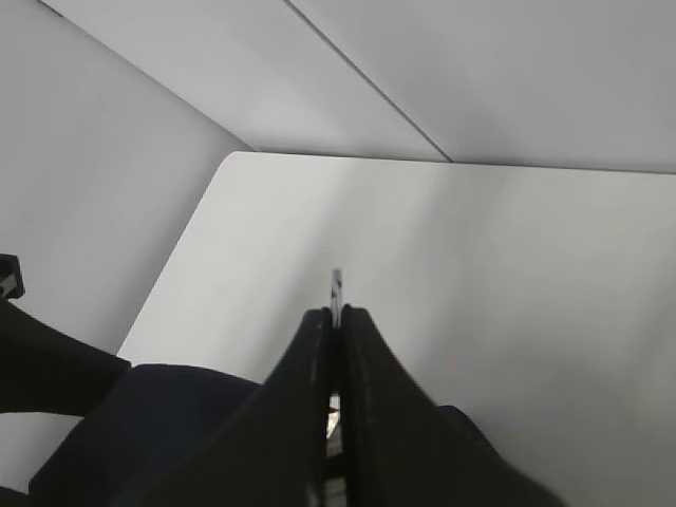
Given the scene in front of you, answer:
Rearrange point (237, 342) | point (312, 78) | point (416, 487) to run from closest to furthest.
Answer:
point (416, 487) < point (312, 78) < point (237, 342)

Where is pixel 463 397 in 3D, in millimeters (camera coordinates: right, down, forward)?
(72, 95, 304)

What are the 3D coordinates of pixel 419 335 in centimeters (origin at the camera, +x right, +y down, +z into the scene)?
(5.3, 6.8, 34.6)

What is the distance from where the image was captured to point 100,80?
0.624m

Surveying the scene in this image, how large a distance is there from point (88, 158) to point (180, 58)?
0.219m

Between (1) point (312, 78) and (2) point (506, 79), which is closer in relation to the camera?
(2) point (506, 79)

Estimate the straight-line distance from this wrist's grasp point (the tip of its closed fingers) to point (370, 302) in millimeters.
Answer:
275

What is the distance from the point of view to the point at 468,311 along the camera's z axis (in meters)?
0.328

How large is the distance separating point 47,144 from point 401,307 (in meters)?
0.481

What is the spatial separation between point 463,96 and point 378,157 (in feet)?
0.611

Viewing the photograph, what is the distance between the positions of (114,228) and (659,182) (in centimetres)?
61.1

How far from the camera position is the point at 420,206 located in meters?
0.398

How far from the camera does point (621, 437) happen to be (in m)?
0.239

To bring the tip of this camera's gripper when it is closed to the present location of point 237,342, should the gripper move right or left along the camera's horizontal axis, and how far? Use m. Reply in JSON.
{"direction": "left", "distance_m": 0.098}

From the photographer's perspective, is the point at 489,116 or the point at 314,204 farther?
the point at 314,204

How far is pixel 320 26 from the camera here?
30.5 centimetres

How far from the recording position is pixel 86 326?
688 millimetres

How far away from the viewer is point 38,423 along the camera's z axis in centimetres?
68.3

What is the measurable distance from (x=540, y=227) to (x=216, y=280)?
15.02 inches

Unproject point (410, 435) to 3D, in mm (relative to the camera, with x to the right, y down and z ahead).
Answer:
(9, 27, 70)

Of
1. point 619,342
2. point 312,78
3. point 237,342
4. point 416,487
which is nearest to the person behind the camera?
point 416,487

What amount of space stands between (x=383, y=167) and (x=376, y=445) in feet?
1.298

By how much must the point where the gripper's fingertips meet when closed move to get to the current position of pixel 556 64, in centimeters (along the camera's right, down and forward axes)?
(9.9, -10.2, 11.5)

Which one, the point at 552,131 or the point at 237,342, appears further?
the point at 237,342

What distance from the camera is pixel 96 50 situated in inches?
24.15

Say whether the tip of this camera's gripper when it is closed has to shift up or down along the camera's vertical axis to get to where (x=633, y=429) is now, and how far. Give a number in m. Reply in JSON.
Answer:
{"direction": "down", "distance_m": 0.063}

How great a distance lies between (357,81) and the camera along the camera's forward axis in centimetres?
34.9
